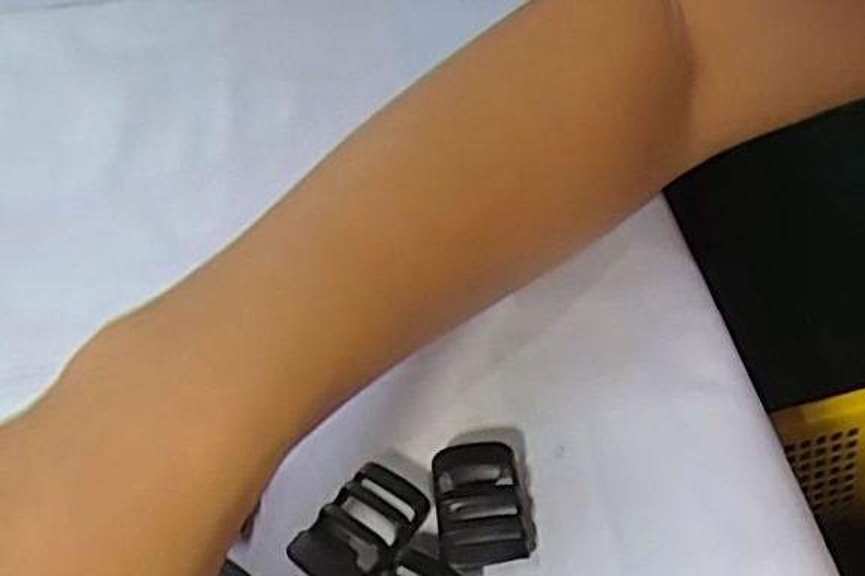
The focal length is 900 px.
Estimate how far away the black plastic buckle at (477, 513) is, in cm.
25.9
